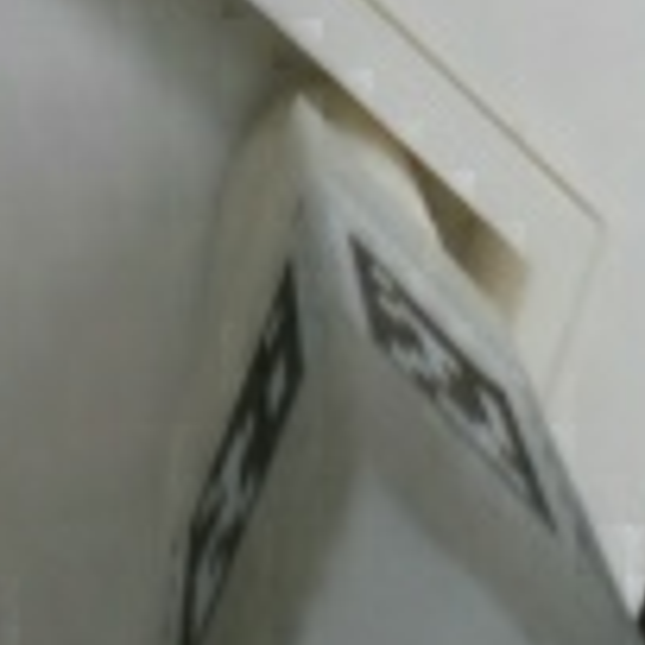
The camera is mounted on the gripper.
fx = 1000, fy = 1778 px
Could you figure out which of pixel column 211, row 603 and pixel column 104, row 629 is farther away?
pixel column 104, row 629
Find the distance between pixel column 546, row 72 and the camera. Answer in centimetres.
about 12.3 centimeters
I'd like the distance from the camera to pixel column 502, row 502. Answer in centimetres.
about 8.2 centimeters
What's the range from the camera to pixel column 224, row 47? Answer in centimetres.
about 14.7 centimeters
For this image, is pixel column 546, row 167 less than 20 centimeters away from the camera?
yes
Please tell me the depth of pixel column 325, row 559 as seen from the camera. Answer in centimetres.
about 6.6 centimeters
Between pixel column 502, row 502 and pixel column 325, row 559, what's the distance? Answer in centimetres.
about 2.2 centimeters
